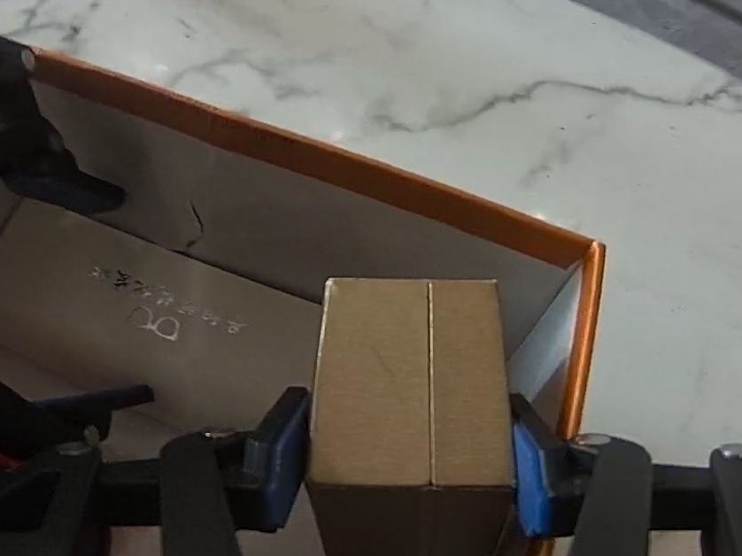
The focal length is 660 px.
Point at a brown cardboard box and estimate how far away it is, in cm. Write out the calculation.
Location: (411, 426)
Endpoints: (312, 422), (510, 425)
Size in the image = √((510 - 312)² + (425 - 422)²) = 198 px
Actual size ≈ 3.5 cm
Distance from the camera = focal length · actual size / size in the image = 660 · 3.5 / 198 = 11.7 cm
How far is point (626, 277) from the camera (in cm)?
31.8
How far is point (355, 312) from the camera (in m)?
0.129
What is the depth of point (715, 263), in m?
0.333
